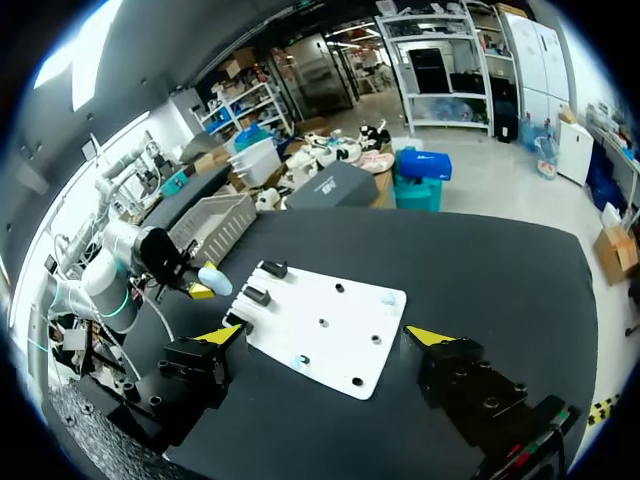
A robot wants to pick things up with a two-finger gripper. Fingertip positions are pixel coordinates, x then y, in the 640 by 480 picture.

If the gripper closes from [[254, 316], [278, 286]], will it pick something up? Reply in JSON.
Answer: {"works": true}

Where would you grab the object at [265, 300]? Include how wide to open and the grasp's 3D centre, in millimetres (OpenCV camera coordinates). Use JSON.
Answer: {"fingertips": [[251, 306], [263, 289]], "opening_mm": 39, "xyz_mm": [-121, 84, 361]}

